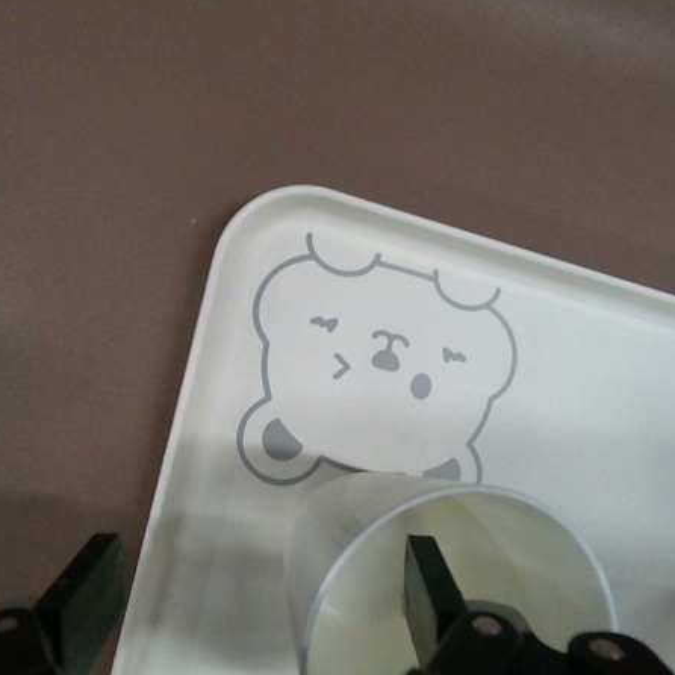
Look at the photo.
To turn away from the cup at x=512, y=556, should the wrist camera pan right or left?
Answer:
left
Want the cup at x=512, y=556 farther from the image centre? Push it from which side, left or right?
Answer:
left
